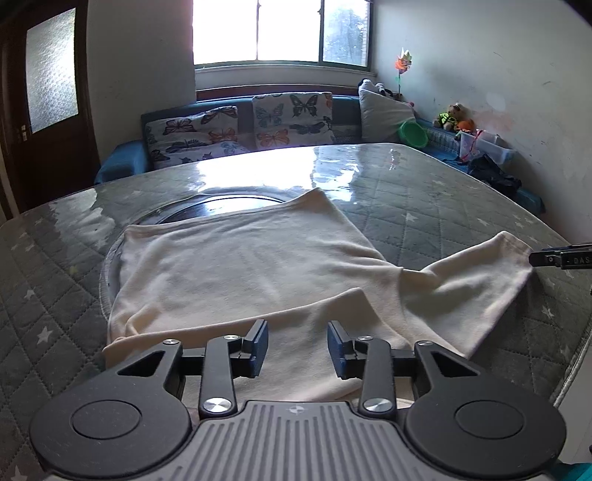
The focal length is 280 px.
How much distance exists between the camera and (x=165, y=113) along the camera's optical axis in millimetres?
1492

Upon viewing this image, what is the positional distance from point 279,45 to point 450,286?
117.34 inches

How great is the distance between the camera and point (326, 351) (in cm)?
19.0

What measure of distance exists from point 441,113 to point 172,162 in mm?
2334

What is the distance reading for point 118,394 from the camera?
0.06 m

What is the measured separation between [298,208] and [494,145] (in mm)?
1944

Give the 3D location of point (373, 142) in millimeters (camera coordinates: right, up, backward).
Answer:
(616, 972, -2047)

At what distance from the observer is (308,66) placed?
2.30 metres

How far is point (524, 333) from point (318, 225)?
0.28m

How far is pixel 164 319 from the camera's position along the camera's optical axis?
22.2 cm

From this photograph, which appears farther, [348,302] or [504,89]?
[504,89]

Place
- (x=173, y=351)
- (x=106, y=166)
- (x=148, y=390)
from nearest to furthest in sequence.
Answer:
(x=148, y=390) → (x=173, y=351) → (x=106, y=166)

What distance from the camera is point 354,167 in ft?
1.81

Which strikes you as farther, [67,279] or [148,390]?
[67,279]

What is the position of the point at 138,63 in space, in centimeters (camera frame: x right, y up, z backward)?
(-108.8, 134.4, -127.1)

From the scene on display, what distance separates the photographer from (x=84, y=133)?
4.559 ft

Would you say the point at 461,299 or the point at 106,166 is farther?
the point at 106,166

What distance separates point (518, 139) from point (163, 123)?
2571mm

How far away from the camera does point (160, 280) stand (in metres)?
0.26

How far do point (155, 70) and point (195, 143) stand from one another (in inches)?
27.00

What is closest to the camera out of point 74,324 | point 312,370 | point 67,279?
point 312,370

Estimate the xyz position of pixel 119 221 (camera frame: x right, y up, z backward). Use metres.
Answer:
(-0.281, 0.063, -0.366)

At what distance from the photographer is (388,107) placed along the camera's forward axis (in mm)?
2005
